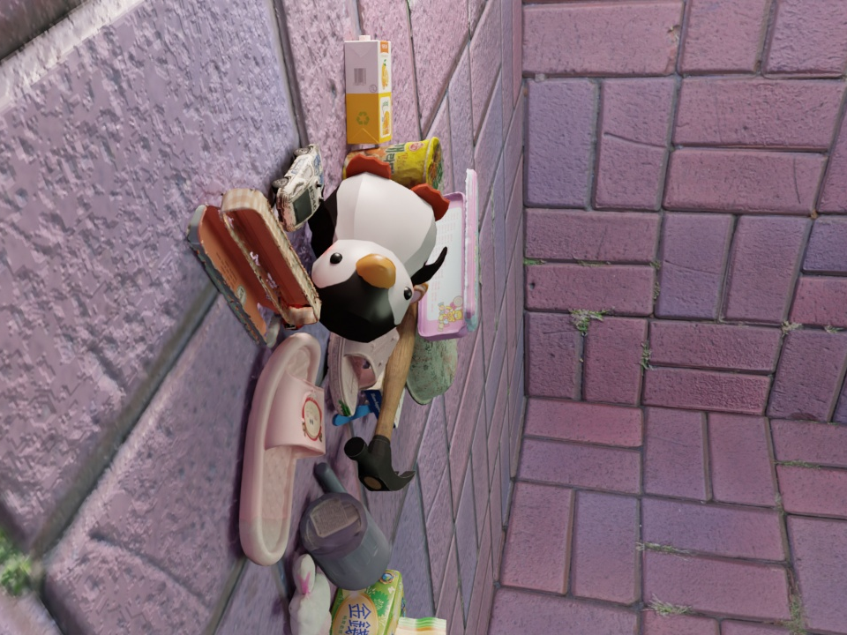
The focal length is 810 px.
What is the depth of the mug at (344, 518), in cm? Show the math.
Edge pixels: (313, 472), (388, 564)
Actual size parallel to the image plane ≈ 13.7 cm
Apparent size = sqrt((388 - 313)^2 + (564 - 472)^2) = 119 px
Depth = focal length * actual size / apparent size = 810 * 13.7 / 119 = 93.3 cm
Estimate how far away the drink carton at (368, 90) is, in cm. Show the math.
Edge pixels: (367, 35), (370, 144)
Actual size parallel to the image plane ≈ 13.0 cm
Apparent size = sqrt((370 - 367)^2 + (144 - 35)^2) = 109 px
Depth = focal length * actual size / apparent size = 810 * 13.0 / 109 = 96.6 cm
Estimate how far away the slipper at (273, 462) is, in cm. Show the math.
Edge pixels: (297, 332), (272, 564)
Actual size parallel to the image plane ≈ 22.0 cm
Apparent size = sqrt((297 - 272)^2 + (564 - 332)^2) = 233 px
Depth = focal length * actual size / apparent size = 810 * 22.0 / 233 = 76.5 cm
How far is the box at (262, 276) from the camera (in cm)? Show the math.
Edge pixels: (226, 191), (302, 326)
Actual size parallel to the image plane ≈ 13.1 cm
Apparent size = sqrt((302 - 226)^2 + (326 - 191)^2) = 155 px
Depth = focal length * actual size / apparent size = 810 * 13.1 / 155 = 68.5 cm
